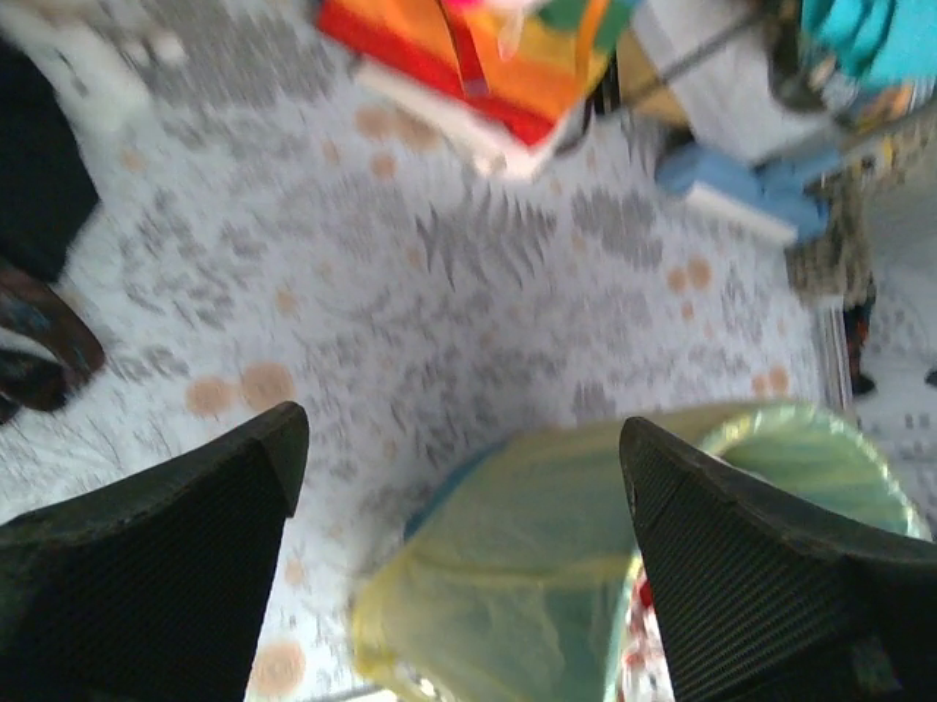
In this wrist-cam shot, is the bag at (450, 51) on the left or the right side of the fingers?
Left, that's it.

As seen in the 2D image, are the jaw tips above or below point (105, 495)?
In the 2D image, the jaw tips are above point (105, 495).

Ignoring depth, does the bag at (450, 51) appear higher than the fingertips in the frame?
Yes.

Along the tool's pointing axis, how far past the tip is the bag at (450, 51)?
Approx. 40.2 cm.

